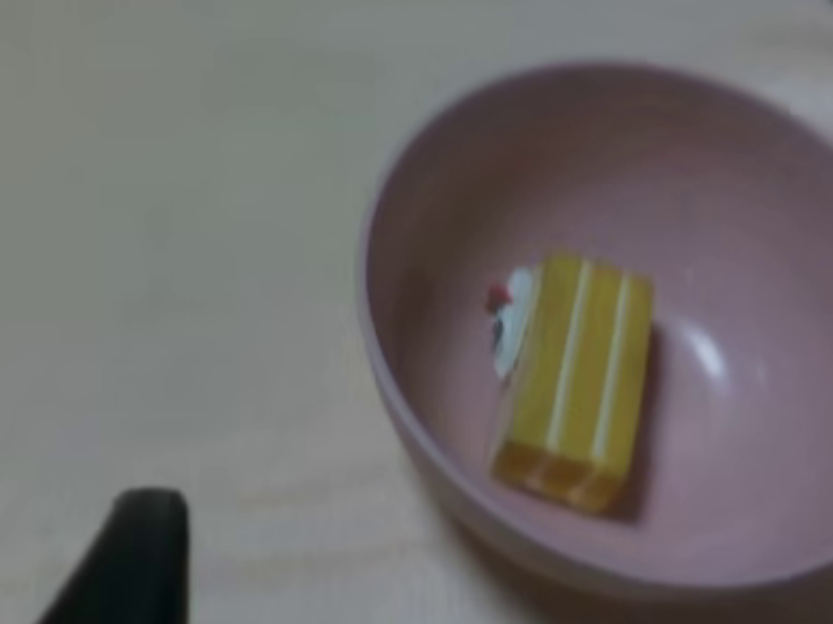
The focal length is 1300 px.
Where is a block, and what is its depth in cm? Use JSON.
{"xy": [572, 376], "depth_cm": 37.3}
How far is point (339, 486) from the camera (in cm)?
39.1
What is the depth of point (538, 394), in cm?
36.9
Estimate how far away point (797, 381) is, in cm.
38.2
